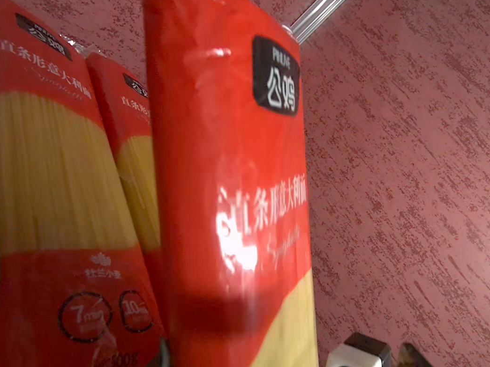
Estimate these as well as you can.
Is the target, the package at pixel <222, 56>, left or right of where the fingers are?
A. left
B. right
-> A.
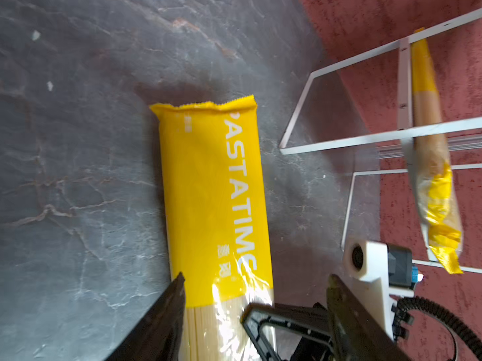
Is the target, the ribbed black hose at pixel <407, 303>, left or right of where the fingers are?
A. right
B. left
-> A.
